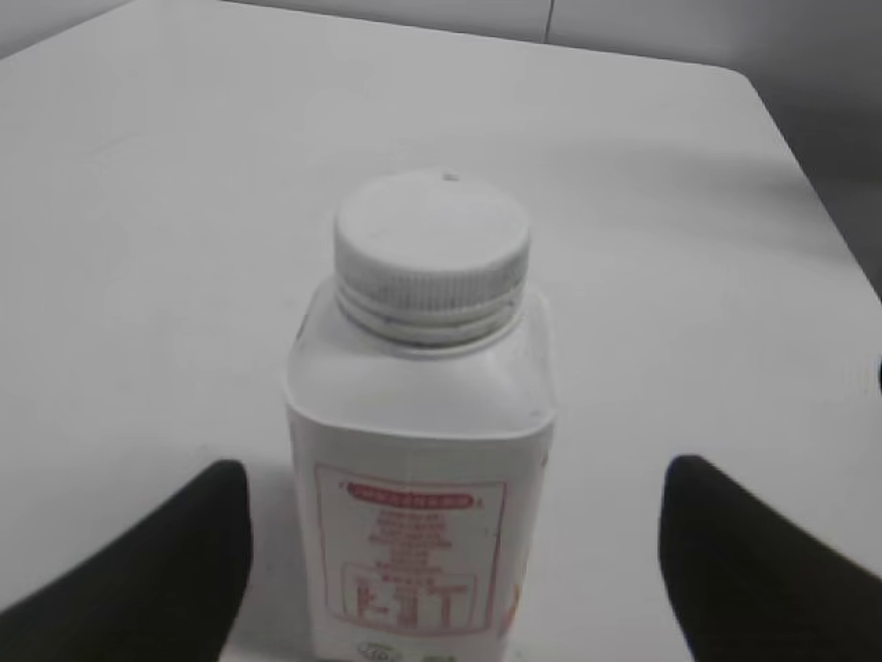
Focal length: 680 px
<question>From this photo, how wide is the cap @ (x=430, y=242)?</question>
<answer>3.4 centimeters wide.</answer>
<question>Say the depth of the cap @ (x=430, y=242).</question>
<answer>Close to 11.8 centimeters.</answer>
